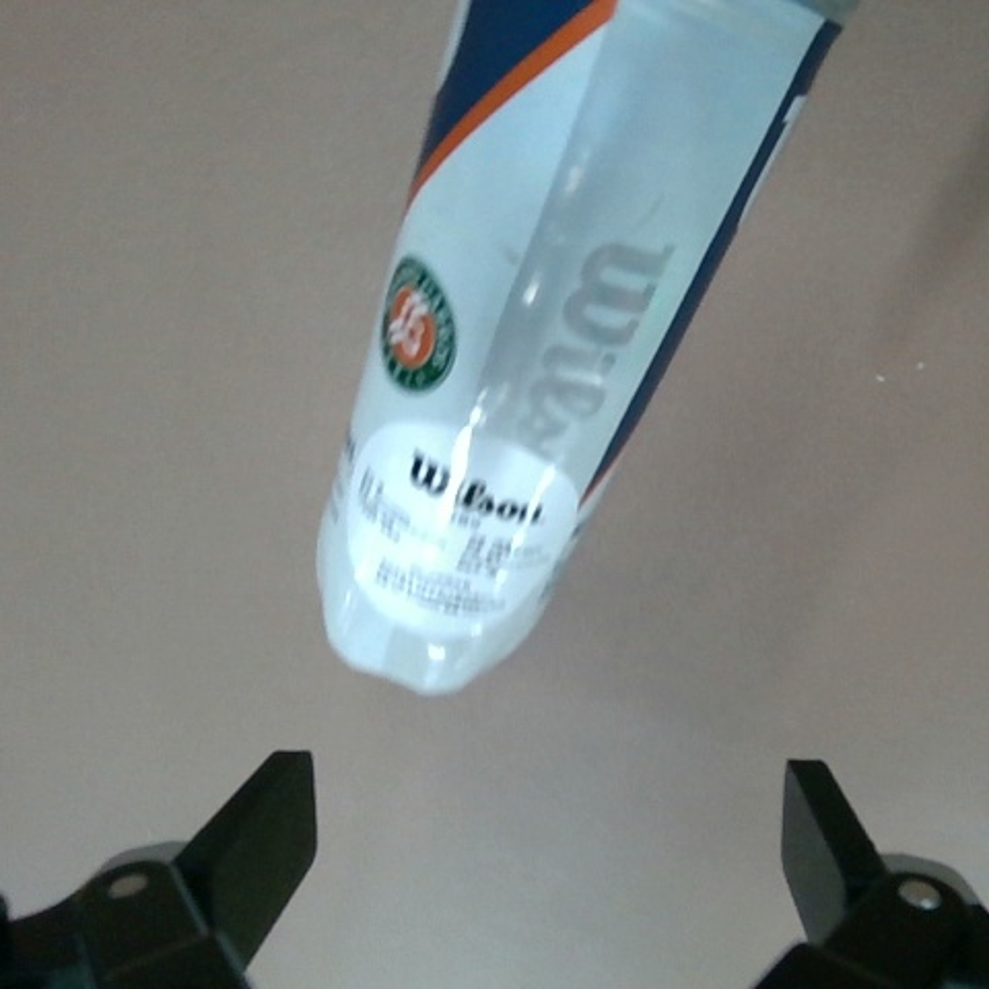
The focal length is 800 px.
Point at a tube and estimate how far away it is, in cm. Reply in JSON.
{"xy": [604, 139], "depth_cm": 14.4}
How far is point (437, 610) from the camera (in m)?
0.217
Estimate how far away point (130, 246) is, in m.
0.244
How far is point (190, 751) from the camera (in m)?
0.400
